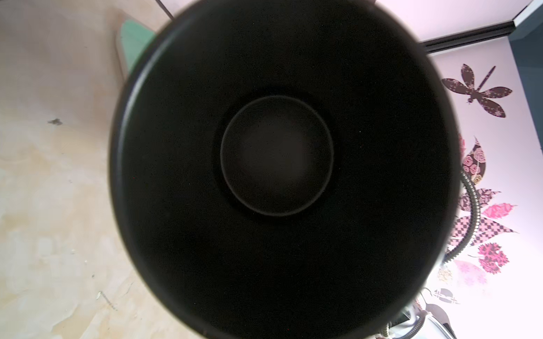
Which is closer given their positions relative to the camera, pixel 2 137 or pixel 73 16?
pixel 2 137

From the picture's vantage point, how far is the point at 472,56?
76.5 centimetres

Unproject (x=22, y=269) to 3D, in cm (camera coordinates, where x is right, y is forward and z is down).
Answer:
(-21.2, 20.4, 8.0)

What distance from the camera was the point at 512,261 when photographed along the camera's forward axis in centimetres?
66.5

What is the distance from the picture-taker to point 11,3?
0.751 feet

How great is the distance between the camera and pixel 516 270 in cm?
66.0

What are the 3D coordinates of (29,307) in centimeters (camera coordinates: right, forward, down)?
(-20.6, 20.4, 11.1)

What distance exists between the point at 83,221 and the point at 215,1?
0.292 m

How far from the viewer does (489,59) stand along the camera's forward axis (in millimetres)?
752

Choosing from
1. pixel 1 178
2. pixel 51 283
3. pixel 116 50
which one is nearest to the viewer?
pixel 1 178

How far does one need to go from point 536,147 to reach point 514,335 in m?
0.521

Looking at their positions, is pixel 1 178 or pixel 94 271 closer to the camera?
pixel 1 178

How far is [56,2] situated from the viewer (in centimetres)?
27.1

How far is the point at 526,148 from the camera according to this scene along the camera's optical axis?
2.282ft

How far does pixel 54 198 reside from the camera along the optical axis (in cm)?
23.7

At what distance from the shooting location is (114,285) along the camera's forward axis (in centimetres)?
28.4

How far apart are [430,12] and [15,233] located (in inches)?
37.15

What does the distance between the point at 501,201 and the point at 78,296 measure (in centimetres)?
100.5

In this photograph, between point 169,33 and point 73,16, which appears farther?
point 73,16

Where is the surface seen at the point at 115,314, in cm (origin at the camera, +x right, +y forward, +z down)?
(-18.4, 27.9, 16.1)

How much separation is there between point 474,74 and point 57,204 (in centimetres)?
107.3

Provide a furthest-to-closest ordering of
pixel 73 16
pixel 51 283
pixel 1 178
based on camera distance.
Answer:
1. pixel 73 16
2. pixel 51 283
3. pixel 1 178

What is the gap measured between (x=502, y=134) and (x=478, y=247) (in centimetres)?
33.7
